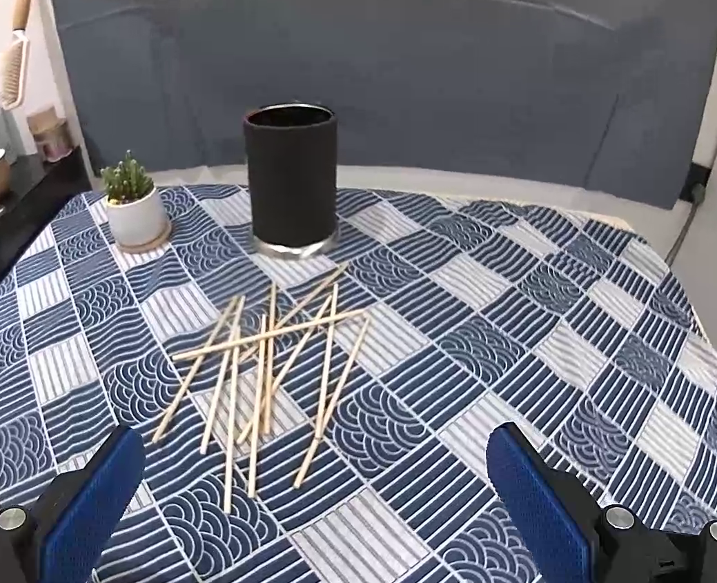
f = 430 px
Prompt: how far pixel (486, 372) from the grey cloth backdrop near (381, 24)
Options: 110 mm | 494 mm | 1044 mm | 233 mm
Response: 494 mm

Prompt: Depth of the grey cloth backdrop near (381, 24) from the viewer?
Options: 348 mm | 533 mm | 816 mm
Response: 533 mm

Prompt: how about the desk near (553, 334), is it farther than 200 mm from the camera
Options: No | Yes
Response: Yes

